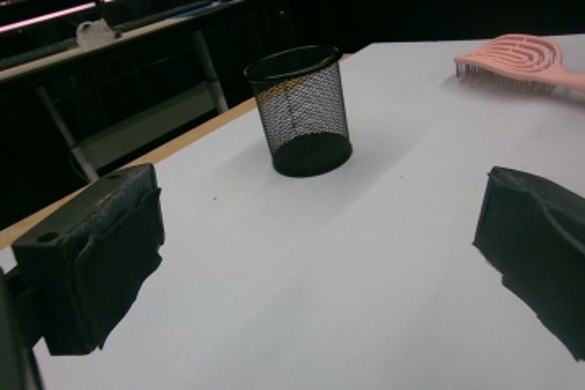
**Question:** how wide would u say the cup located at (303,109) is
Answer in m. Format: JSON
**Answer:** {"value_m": 0.076}

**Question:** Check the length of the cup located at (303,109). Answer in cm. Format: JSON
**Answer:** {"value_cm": 12.7}

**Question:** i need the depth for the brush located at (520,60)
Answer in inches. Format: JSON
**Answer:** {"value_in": 15.2}

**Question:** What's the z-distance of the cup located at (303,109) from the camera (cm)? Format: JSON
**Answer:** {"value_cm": 30.0}

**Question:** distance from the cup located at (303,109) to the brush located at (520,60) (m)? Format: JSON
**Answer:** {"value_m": 0.268}

